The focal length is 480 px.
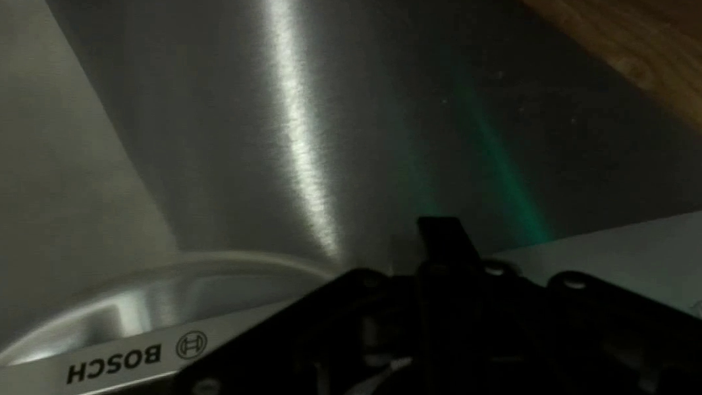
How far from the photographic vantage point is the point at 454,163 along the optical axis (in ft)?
0.884

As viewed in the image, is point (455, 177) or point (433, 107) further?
point (433, 107)

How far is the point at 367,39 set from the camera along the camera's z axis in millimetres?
400

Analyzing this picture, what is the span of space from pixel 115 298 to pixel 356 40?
27.6 centimetres

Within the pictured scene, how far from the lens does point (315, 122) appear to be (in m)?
0.315

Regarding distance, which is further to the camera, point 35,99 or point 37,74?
point 37,74

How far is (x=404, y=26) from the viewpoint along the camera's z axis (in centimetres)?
41.1

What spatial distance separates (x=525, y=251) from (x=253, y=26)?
34.5cm

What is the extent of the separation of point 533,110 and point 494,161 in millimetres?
59

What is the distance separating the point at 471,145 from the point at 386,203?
0.068 meters

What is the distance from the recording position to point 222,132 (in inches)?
12.48

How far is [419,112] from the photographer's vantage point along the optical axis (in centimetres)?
31.1

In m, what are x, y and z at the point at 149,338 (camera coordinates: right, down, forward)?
(-0.076, 0.053, 0.181)

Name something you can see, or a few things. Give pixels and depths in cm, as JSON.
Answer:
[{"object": "BOSCH lettering", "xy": [115, 363], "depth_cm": 17.5}]

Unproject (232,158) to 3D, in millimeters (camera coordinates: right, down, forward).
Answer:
(-72, -24, 294)

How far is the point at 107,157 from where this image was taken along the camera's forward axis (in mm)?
310

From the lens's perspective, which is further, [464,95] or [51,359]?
[464,95]

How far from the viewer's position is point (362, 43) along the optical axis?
1.296 feet
